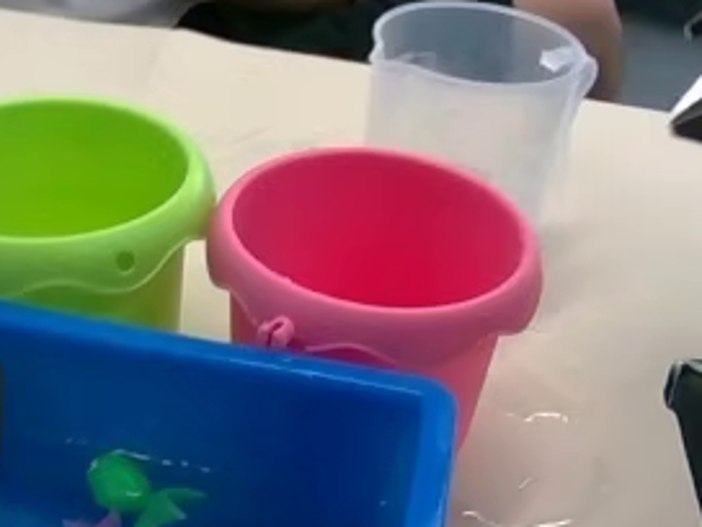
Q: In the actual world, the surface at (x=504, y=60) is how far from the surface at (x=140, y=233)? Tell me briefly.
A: Somewhere around 25.8 centimeters.
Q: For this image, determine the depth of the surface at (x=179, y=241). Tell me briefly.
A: About 35.9 centimeters.
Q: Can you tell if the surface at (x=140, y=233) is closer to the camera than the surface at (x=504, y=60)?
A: yes
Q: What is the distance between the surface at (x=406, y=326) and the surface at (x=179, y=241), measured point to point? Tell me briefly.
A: Just about 9.0 centimeters.
